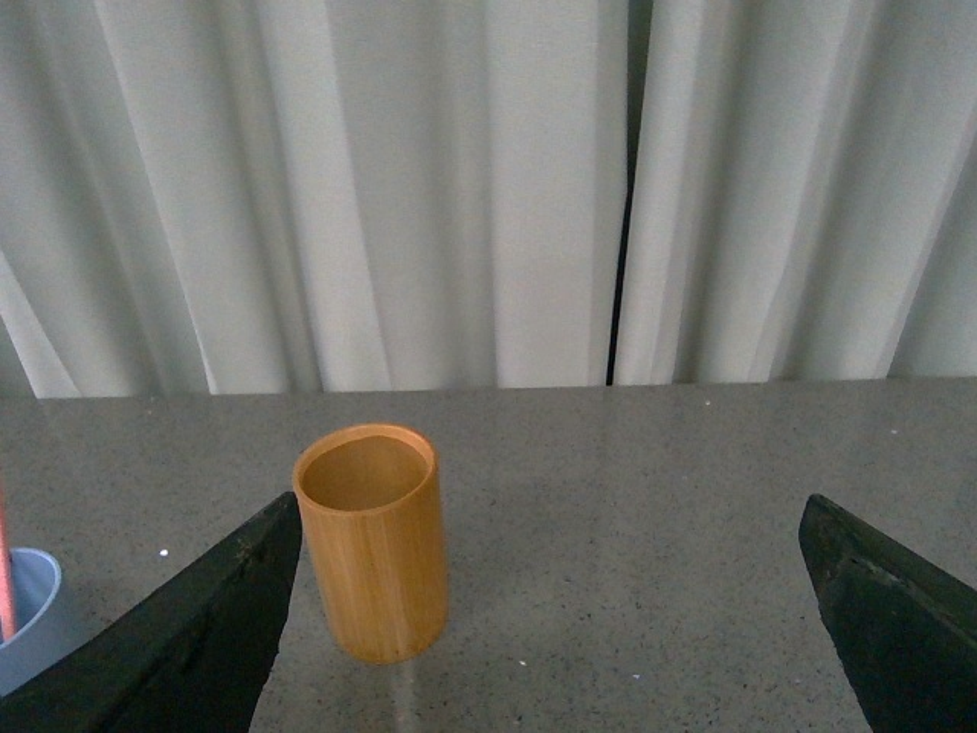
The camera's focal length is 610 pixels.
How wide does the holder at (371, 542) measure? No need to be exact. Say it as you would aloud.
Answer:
Seventy-four millimetres
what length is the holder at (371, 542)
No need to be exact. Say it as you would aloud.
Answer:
One hundred forty-seven millimetres
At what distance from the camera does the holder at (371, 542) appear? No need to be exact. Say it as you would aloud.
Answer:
Three hundred seventeen millimetres
